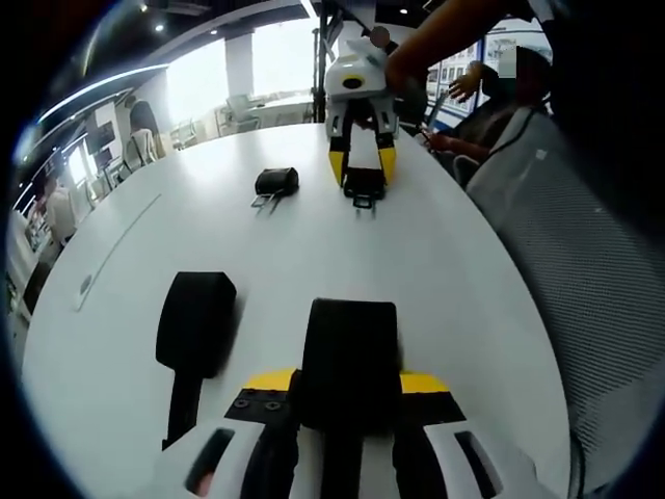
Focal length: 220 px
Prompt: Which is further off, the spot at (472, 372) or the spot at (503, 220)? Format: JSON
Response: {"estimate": "spot at (503, 220)"}

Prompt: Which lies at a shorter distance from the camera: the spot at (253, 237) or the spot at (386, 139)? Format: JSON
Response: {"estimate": "spot at (253, 237)"}

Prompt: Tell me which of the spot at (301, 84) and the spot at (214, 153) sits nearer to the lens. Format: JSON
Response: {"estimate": "spot at (214, 153)"}

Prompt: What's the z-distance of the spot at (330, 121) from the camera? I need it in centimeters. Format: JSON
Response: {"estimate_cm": 25.2}

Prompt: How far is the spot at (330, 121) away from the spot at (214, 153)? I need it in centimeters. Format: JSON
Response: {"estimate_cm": 38.1}

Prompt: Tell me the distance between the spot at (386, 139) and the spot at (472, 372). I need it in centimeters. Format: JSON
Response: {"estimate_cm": 26.6}

